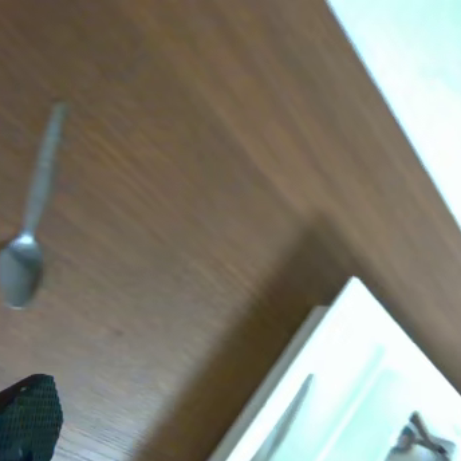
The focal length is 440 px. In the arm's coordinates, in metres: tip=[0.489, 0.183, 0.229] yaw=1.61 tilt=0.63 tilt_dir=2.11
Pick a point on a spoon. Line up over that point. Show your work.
Spoon: at (20, 256)
Going straight down, the gripper lands at: (76, 241)
Error right in the image: about -0.033 m
Error up in the image: about -0.007 m
Image right, in the arm's axes = (cos(yaw), sin(yaw)) = (cos(1.61), sin(1.61)) = (-0.039, 0.999)
Image up, in the arm's axes = (-sin(yaw), cos(yaw)) = (-0.999, -0.039)
Move = error right * image right + error up * image up = -0.033 * (-0.039, 0.999) + (-0.007) * (-0.999, -0.039) = (0.008, -0.033) m
New position = tip + move = (0.489, 0.183) + (0.008, -0.033) = (0.497, 0.150) m
Distance to move = sqrt(0.008^2 + (-0.033)^2) = 0.034 m
Lined up already (within 0.02 m)? 0.034 >= 0.02, so no
